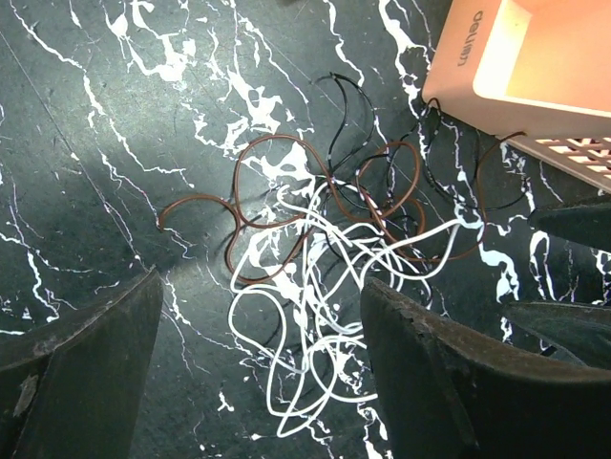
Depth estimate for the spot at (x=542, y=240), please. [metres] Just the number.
0.336
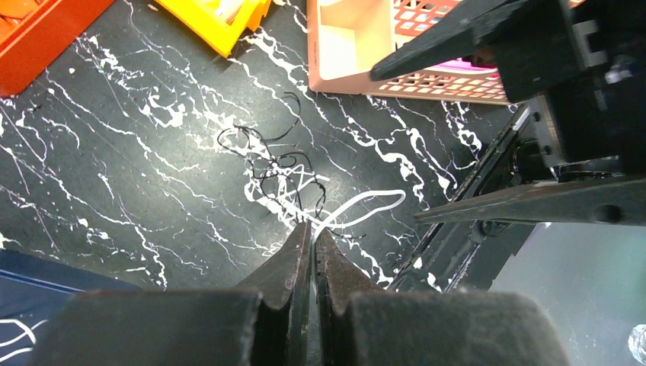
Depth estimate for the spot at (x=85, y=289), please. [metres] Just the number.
0.274
